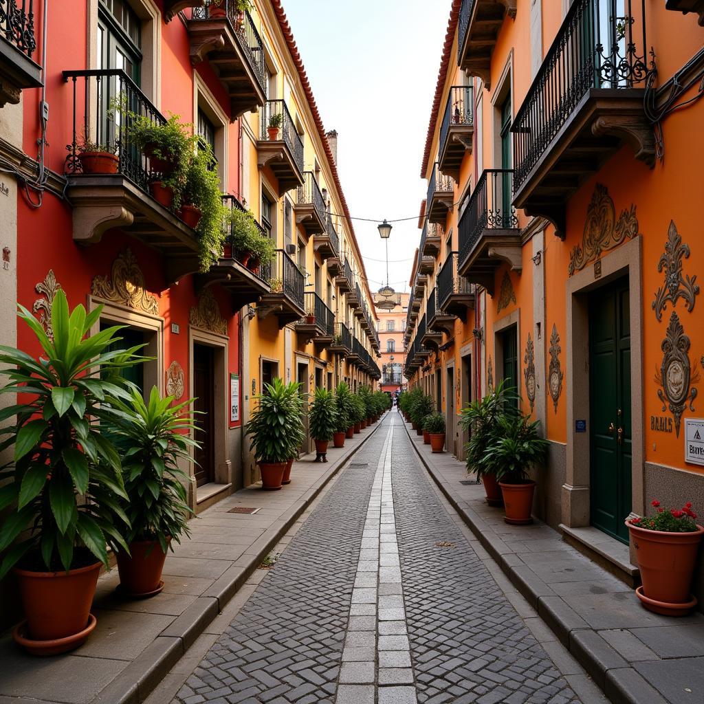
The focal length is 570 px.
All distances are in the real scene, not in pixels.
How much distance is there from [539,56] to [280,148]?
573 centimetres

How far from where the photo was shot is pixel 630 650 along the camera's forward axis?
3619 millimetres

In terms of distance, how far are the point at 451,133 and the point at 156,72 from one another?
7318 mm

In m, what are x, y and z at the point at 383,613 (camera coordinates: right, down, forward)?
(0.26, 2.19, 4.73)

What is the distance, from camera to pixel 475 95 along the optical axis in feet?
39.5

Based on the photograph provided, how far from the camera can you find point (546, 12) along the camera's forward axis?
7332mm

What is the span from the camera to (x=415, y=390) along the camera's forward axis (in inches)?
1083

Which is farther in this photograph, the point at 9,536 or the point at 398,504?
the point at 398,504

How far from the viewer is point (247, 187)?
11.0 metres

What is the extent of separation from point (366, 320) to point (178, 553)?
34945 millimetres

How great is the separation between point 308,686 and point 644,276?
4155 mm

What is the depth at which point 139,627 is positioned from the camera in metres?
4.12

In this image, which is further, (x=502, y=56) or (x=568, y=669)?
(x=502, y=56)

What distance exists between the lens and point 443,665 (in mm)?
3814

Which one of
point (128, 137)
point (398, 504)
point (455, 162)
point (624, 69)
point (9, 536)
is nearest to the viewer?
point (9, 536)

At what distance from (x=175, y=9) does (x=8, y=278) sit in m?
4.87

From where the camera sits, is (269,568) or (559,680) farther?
(269,568)

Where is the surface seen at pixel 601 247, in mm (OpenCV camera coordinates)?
(2563, -1078, 5828)

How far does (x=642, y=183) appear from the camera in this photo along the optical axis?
16.1ft

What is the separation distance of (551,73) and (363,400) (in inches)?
920

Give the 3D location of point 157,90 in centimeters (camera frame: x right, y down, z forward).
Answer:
(-242, -326, 707)

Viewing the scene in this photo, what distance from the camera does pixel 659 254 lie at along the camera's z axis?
15.2 ft

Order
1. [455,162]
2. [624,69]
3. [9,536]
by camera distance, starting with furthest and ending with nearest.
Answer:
[455,162]
[624,69]
[9,536]
